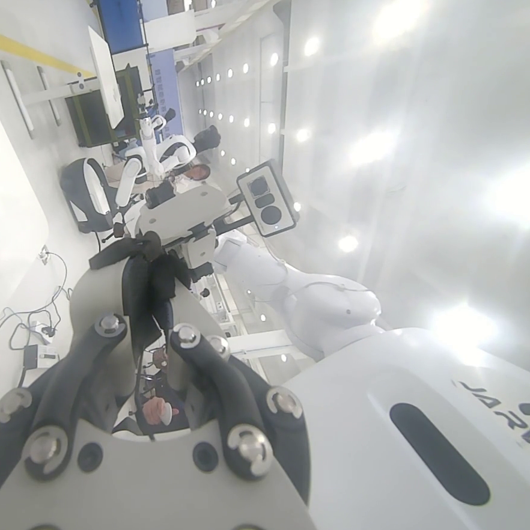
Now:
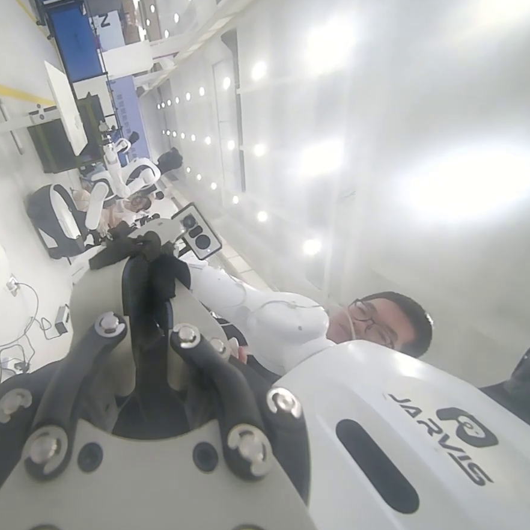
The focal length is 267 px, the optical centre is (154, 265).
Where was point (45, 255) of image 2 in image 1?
[75, 228]
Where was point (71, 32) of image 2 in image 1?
[114, 0]
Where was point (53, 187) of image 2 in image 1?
[86, 161]
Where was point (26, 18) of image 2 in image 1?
out of view
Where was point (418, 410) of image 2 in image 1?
[496, 401]
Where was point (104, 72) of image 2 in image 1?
[145, 44]
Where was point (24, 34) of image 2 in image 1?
[68, 0]
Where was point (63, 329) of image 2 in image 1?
hidden
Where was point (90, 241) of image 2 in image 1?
[118, 219]
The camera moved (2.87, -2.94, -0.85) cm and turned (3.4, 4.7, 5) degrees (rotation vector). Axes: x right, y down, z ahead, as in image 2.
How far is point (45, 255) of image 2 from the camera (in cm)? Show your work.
Same point in image 1: (75, 228)
Lens distortion: small
Without the rotation = (75, 228) rotated by (-3.4, -4.7, -5) degrees = (49, 251)
Disparity in x = 49 - 45 = 4 px, too small to triangulate
Estimated depth ~ 248.2 cm
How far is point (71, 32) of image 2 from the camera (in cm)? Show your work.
Same point in image 1: (114, 0)
Lens distortion: small
Without the rotation = (114, 0) rotated by (-3.4, -4.7, -5) degrees = (72, 30)
Disparity in y = 30 - 32 = -2 px, too small to triangulate
Estimated depth ~ 491.7 cm
